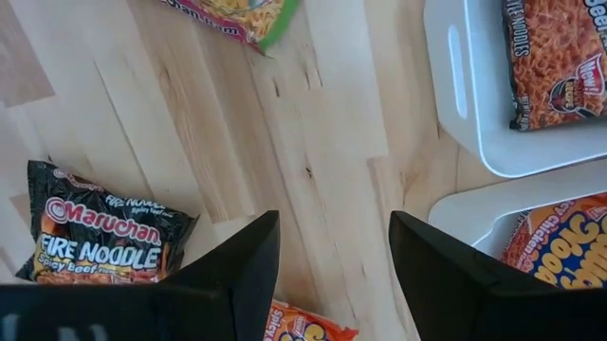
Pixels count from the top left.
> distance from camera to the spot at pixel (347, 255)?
30.7 cm.
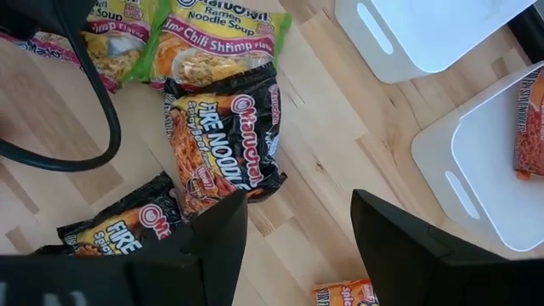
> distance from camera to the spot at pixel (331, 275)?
32.7 cm.
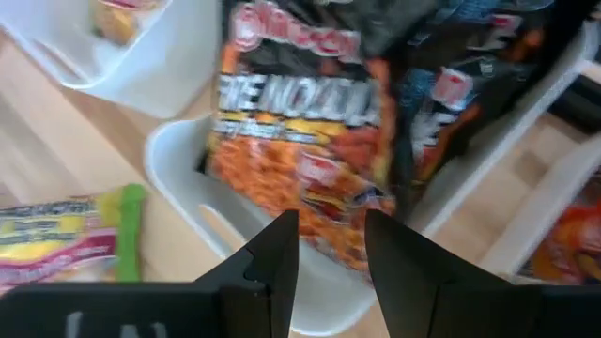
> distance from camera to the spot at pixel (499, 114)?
14.8 cm.
